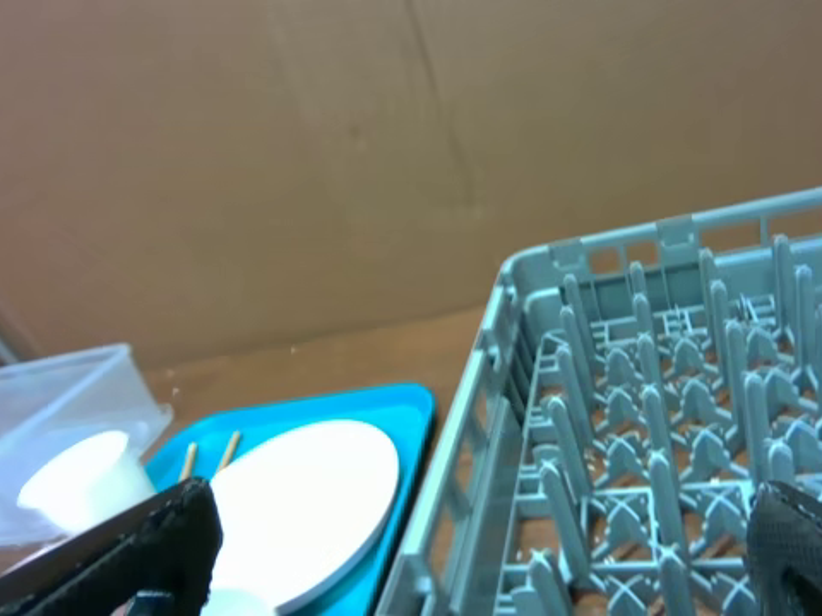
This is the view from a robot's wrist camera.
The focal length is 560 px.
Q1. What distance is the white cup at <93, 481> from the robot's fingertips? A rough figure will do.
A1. 17 inches.

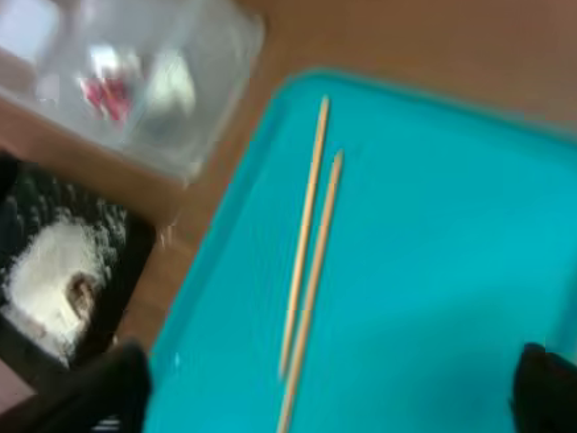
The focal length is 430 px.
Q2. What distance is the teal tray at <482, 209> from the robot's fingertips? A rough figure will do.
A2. 10 inches.

